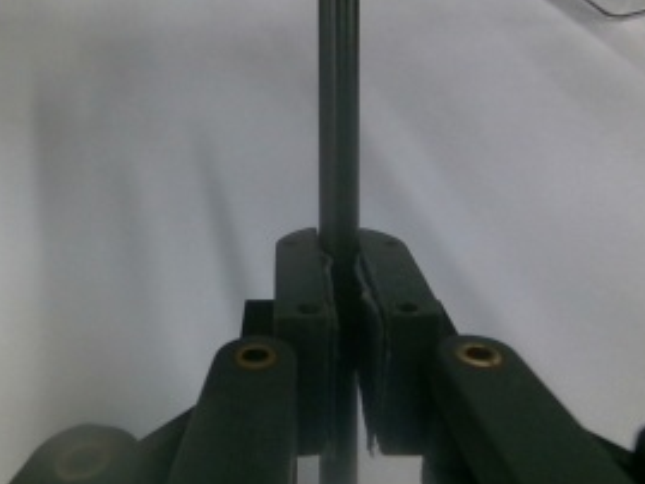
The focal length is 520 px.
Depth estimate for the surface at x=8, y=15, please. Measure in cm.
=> 30.5cm.
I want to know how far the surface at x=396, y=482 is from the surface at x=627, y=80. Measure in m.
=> 0.214m.
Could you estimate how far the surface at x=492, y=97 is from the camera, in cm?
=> 24.3cm.
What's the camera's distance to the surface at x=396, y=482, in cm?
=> 14.1cm.
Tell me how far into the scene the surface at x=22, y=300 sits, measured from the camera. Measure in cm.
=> 18.0cm.
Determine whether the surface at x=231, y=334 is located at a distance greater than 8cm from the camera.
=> Yep.
